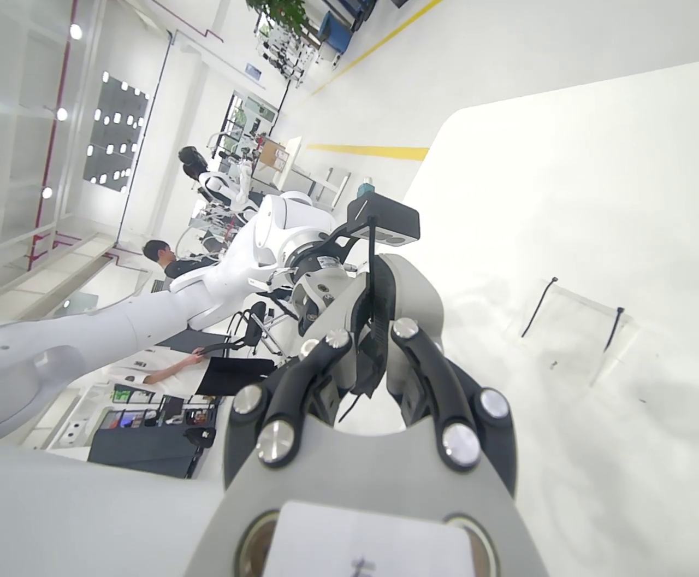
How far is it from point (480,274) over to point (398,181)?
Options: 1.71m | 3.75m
1.71m
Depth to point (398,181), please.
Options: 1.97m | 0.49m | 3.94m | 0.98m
1.97m
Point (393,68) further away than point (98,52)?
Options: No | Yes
No
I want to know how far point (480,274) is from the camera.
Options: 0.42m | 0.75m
0.42m
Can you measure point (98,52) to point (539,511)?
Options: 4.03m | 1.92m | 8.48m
8.48m
